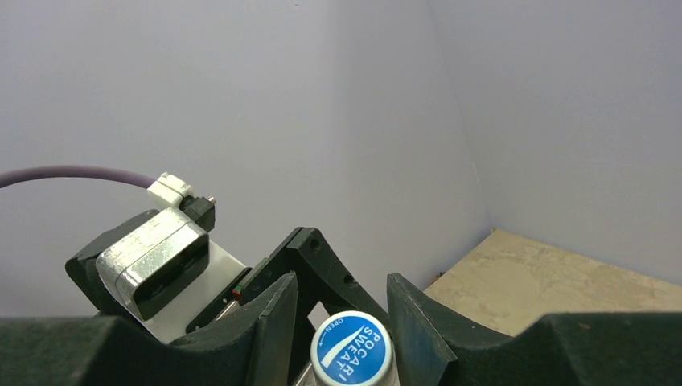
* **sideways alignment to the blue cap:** right 3 mm
